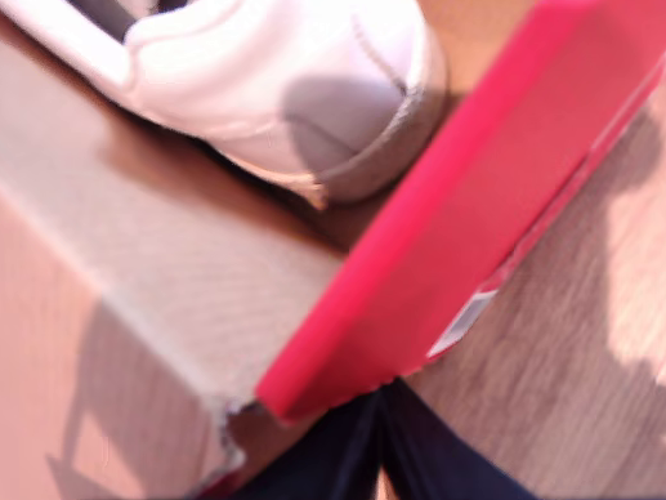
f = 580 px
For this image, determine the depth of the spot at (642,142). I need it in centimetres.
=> It's roughly 16.4 centimetres from the lens.
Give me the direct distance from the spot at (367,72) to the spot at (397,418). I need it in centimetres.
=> That's roughly 7.8 centimetres.
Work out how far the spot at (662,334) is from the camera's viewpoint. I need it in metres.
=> 0.158 metres from the camera.
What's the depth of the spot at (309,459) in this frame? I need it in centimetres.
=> Looks like 9.0 centimetres.
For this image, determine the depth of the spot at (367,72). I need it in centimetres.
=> Roughly 13.5 centimetres from the viewpoint.
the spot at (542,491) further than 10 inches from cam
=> Nope
